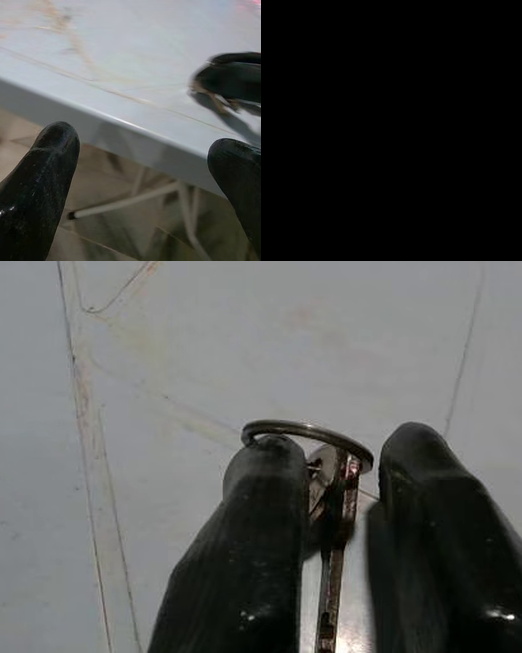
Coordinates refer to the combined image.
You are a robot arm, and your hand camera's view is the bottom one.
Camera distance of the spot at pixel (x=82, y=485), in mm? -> 120 millimeters
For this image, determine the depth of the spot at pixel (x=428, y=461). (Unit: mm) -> 91 millimeters
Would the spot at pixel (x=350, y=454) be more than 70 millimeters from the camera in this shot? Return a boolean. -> true
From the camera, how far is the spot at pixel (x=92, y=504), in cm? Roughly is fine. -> 12 centimeters
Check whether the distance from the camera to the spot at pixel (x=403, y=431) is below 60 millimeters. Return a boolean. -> false
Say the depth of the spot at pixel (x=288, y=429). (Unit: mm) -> 122 millimeters
